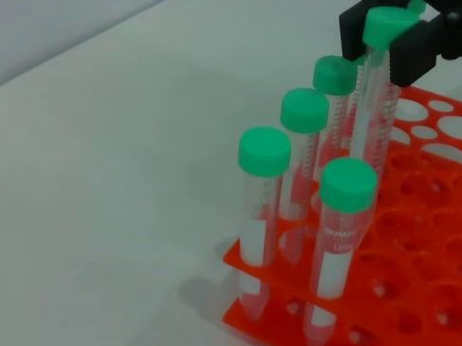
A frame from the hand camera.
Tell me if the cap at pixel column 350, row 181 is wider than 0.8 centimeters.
yes
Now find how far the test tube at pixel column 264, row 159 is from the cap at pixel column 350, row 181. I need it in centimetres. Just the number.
3
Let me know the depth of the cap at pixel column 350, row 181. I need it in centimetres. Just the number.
21
